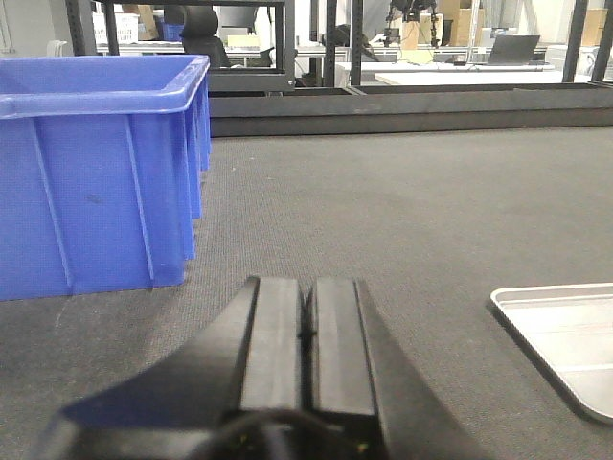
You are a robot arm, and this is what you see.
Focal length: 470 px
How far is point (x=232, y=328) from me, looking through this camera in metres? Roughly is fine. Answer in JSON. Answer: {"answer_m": 0.09}
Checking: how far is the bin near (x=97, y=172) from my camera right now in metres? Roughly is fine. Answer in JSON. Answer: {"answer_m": 0.36}
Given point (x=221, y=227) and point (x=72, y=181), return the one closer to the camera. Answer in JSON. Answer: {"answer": "point (x=72, y=181)"}
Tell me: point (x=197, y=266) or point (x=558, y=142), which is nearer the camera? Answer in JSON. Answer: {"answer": "point (x=197, y=266)"}
